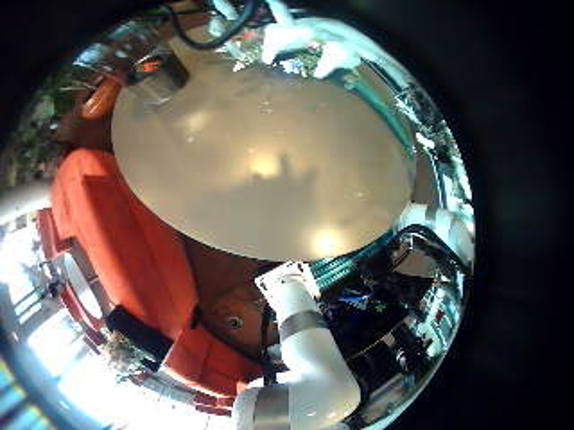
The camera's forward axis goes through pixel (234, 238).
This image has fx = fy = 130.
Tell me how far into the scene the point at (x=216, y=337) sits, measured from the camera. 140.4 cm.
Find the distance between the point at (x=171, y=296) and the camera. 79.3 cm.
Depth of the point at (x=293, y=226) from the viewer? 22.6 cm.
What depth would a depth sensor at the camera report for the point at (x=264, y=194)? 21.8 cm.
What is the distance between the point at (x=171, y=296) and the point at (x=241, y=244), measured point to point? 78.7 cm.
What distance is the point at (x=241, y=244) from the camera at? 24.7 cm.
